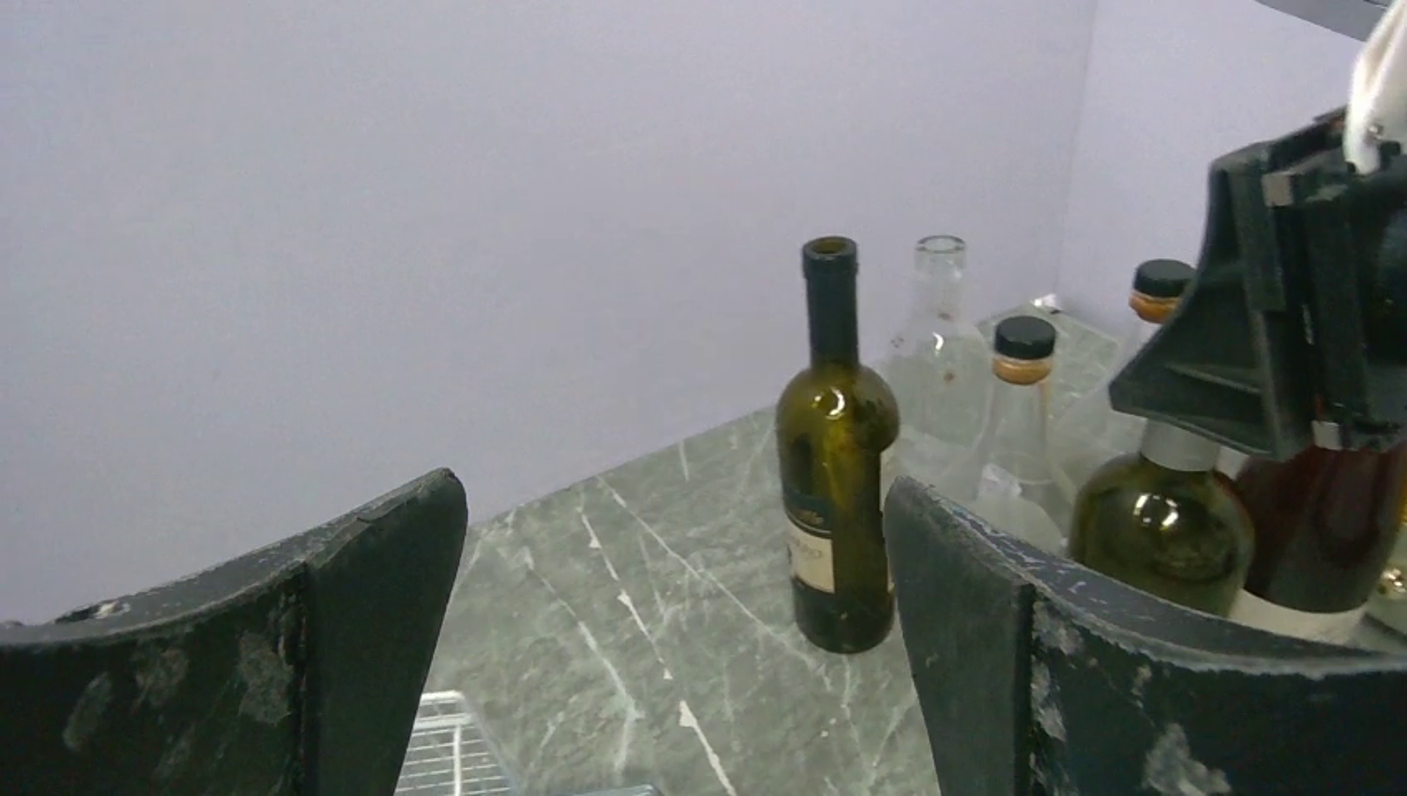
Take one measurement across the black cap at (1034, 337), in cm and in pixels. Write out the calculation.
True span ≈ 2.7 cm
Opposite edges: (996, 337), (1056, 337)
Span in the image = 1056 - 996 = 60 px
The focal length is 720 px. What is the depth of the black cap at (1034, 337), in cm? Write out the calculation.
Depth = focal length · true span / span in the image = 720 · 2.7 / 60 = 32.4 cm
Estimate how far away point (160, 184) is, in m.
0.472
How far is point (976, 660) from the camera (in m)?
0.101
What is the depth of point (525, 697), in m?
0.512
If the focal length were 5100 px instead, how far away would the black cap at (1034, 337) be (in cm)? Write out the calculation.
Depth = focal length · true span / span in the image = 5100 · 2.7 / 60 = 229.5 cm
